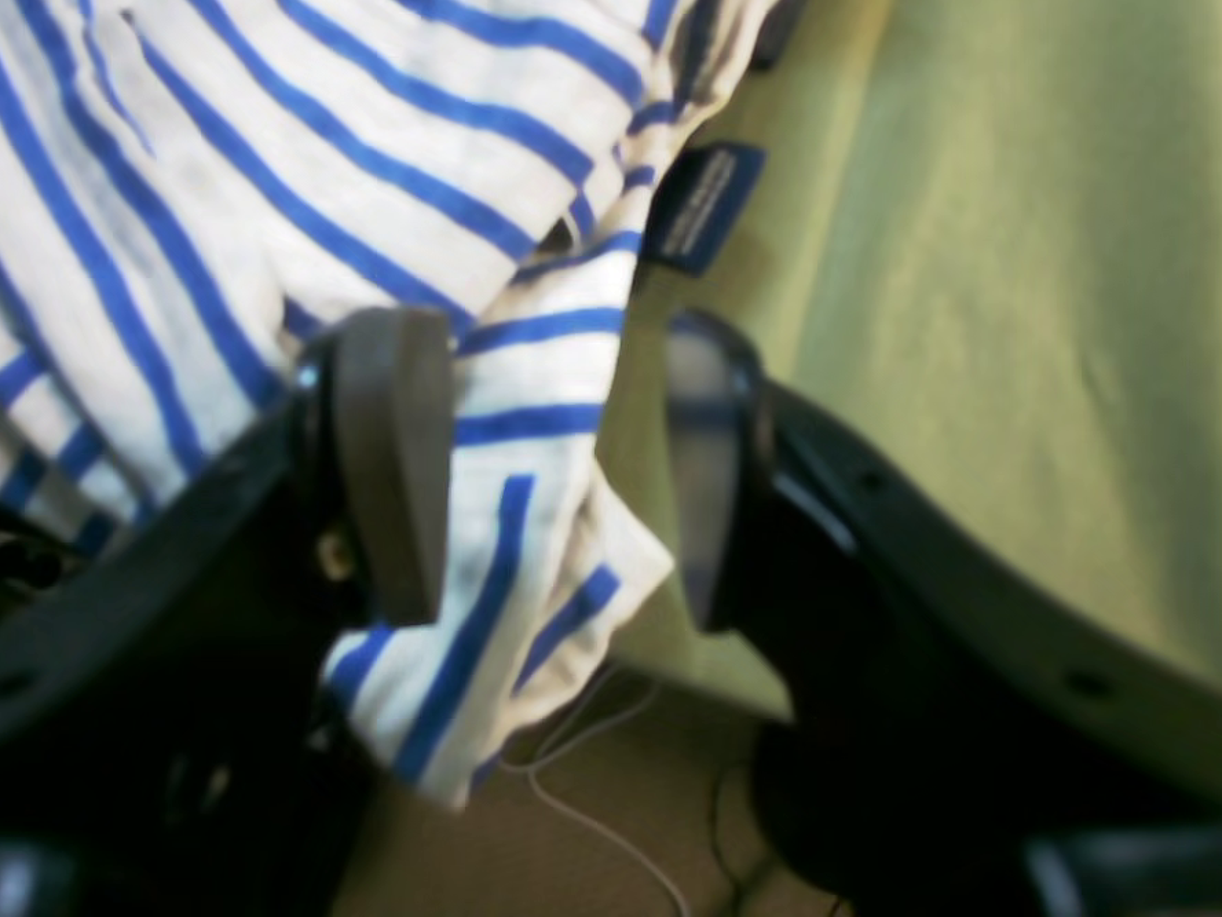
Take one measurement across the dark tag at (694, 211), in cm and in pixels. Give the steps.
Real size ≈ 3.3 cm
Endpoints: (668, 266), (729, 142)
Size in the image = √((729 - 668)² + (266 - 142)²) = 138 px
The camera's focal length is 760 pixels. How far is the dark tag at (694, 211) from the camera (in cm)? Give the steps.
Depth = focal length × real size / size in the image = 760 × 3.3 / 138 = 18.2 cm
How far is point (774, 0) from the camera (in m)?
0.17
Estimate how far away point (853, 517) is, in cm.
7.3
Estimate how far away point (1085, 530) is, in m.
0.17
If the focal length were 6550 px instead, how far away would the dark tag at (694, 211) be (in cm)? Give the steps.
Depth = focal length × real size / size in the image = 6550 × 3.3 / 138 = 156.6 cm
